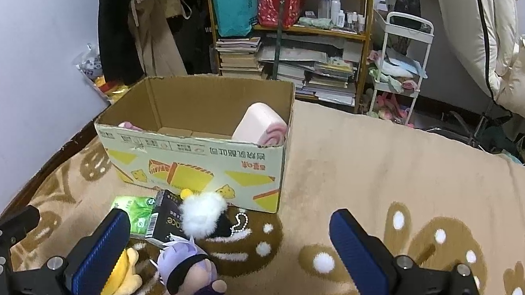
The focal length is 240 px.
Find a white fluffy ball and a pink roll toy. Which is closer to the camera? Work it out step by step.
White fluffy ball: pixel (200, 213), depth: about 25.4 cm
Pink roll toy: pixel (261, 130), depth: about 30.9 cm
Compare the depths: 25.4 < 30.9
Closer: white fluffy ball
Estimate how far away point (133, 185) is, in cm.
34.4
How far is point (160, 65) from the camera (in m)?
1.085
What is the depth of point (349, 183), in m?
0.313
